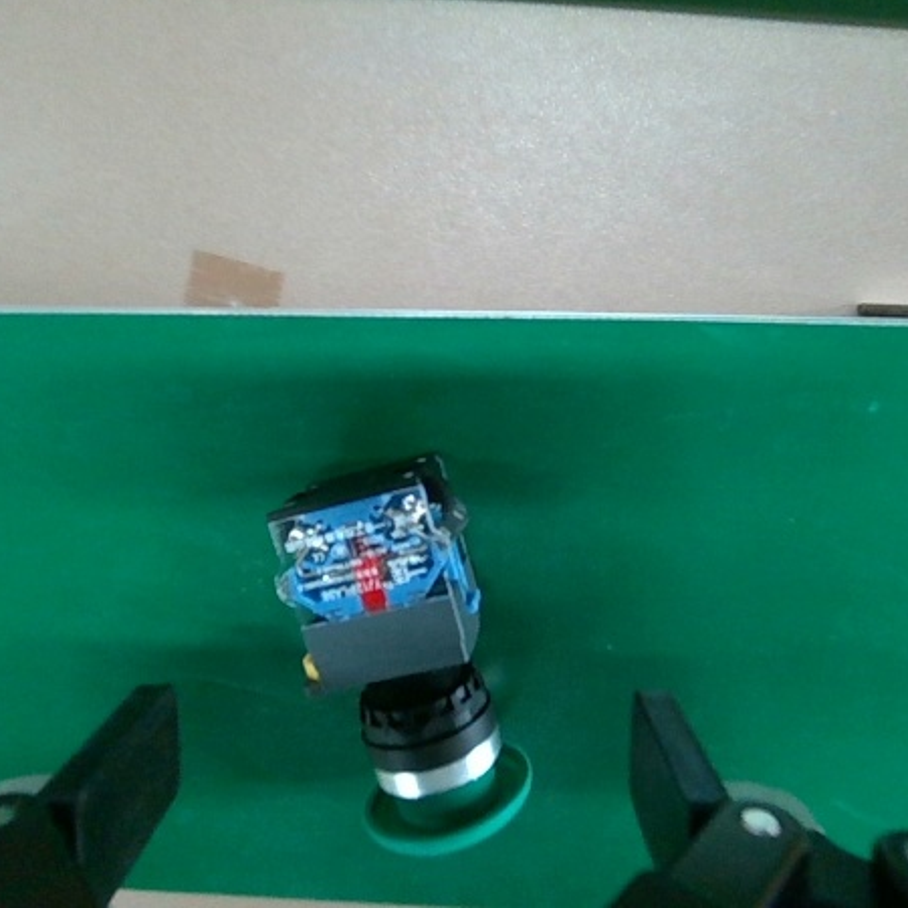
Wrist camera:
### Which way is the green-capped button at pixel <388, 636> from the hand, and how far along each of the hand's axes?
Left 0.004 m, up 0.021 m, back 0.011 m.

